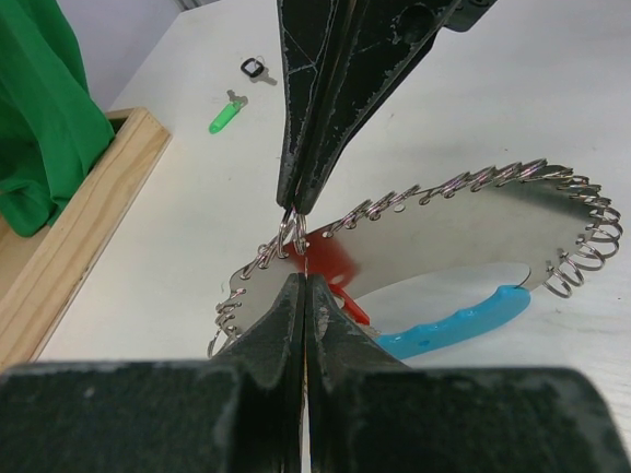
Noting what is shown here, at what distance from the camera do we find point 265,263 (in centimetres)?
17.1

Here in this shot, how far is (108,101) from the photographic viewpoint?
689mm

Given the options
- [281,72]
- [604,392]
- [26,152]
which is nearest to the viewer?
[604,392]

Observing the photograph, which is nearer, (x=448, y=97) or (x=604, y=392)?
(x=604, y=392)

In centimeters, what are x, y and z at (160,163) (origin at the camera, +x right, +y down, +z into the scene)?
(-18.5, -8.8, 50.5)

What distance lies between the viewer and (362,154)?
36.9 centimetres

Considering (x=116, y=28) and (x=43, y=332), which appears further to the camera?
(x=116, y=28)

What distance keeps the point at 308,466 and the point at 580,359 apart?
0.604 ft

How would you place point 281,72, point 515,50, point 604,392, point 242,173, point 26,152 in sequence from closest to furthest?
point 604,392, point 515,50, point 242,173, point 281,72, point 26,152

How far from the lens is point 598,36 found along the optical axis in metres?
0.330

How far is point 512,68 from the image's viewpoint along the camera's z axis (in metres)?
0.350

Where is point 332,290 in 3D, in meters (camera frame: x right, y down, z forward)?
(0.007, 0.022, 0.178)

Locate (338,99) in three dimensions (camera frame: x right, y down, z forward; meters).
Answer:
(0.006, -0.037, 0.116)

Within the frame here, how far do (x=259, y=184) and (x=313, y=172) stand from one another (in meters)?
0.277

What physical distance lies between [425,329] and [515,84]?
0.748ft

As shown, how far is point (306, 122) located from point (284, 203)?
0.115 ft

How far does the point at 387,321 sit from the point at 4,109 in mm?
490

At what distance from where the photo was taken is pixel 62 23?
0.419 m

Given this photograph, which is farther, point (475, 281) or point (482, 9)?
point (475, 281)

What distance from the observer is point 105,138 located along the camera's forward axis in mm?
452

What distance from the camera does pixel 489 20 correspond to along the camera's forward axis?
395 millimetres

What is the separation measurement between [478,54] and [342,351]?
0.375 m

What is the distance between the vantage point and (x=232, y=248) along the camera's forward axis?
1.230ft
